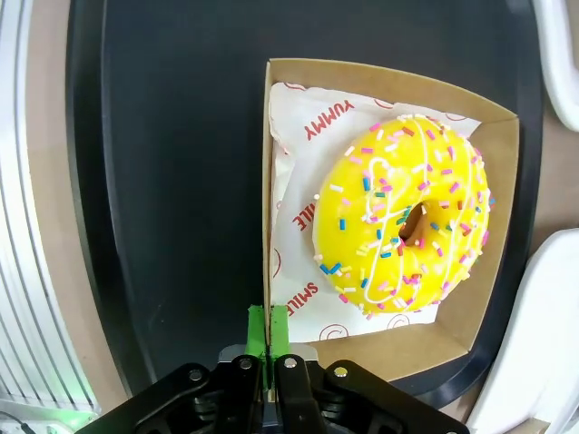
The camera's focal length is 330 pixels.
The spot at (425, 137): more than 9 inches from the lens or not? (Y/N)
N
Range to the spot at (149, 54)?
about 5.2 inches
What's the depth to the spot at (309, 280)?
about 6.2 inches
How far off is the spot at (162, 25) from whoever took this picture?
about 5.1 inches
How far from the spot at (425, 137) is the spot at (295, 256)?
about 3.1 inches
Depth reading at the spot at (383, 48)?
about 5.2 inches
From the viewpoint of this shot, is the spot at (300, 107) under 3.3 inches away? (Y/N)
N
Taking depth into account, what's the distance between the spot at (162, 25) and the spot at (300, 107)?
about 3.1 inches
